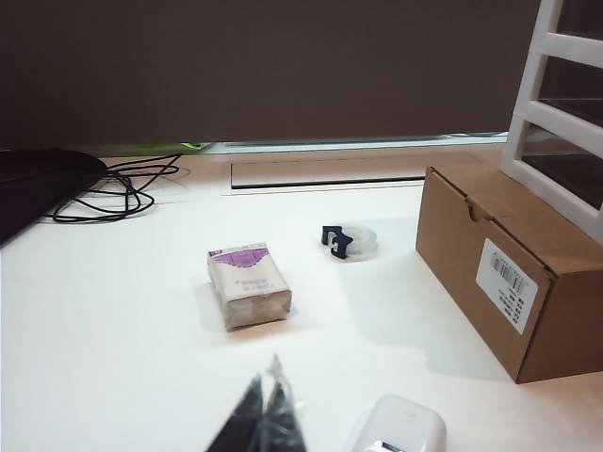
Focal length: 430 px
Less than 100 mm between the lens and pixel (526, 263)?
No.
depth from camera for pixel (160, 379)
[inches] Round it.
11 in.
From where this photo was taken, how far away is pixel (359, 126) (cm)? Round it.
68 cm.
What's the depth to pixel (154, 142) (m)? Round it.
0.65 m.
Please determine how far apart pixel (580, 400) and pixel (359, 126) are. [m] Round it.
0.49 m.
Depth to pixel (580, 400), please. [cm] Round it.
28 cm.
